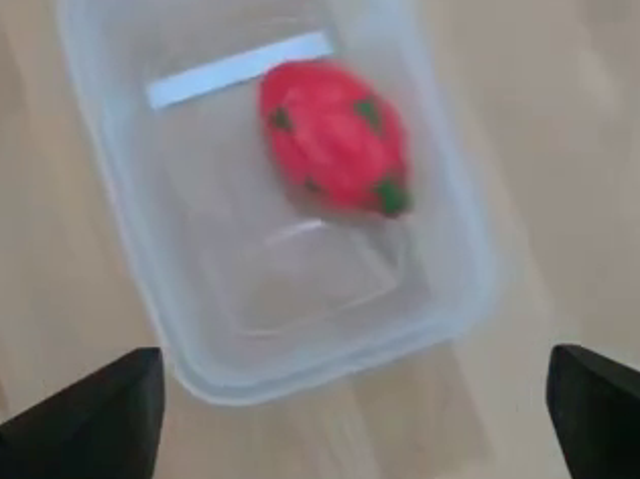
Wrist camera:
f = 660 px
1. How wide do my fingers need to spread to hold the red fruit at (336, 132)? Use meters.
0.052 meters
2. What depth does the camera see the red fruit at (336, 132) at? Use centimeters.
23.8 centimeters
